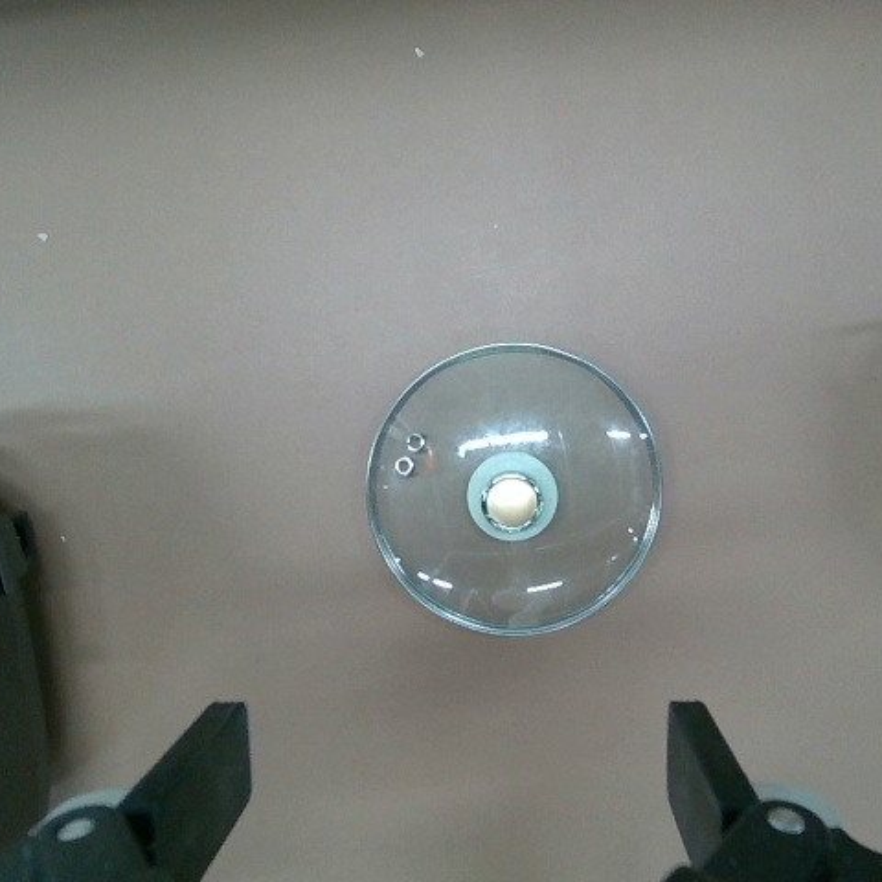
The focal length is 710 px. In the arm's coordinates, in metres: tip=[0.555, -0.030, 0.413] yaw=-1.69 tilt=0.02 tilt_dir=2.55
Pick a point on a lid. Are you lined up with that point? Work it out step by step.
Lid: at (519, 486)
Spot straight below the gripper: (498, 472)
Gap right in the image ≈ 0.016 m
Gap up in the image ≈ -0.008 m
Image right, in the arm's axes = (cos(yaw), sin(yaw)) = (cos(-1.69), sin(-1.69)) = (-0.119, -0.993)
Image up, in the arm's axes = (-sin(yaw), cos(yaw)) = (0.993, -0.119)
Move = gap right · image right + gap up · image up = 0.016 · (-0.119, -0.993) + (-0.008) · (0.993, -0.119) = (-0.010, -0.015) m
New position = tip + move = (0.555, -0.030) + (-0.010, -0.015) = (0.545, -0.045) m
Distance to move = √((-0.010)² + (-0.015)²) = 0.018 m
Lined up (within 0.02 m)? 0.018 < 0.02, so yes
